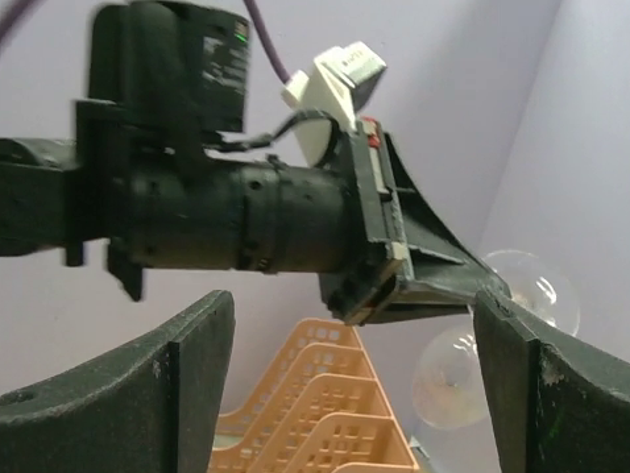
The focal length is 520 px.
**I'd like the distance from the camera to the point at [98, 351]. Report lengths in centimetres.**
75.2 centimetres

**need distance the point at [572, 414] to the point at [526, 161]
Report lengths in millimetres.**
839 millimetres

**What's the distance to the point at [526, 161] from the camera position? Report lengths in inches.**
33.1 inches

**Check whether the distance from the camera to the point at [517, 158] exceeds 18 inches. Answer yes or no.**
yes

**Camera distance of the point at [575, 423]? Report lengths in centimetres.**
7.8 centimetres

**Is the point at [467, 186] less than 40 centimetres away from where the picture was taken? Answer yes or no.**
no

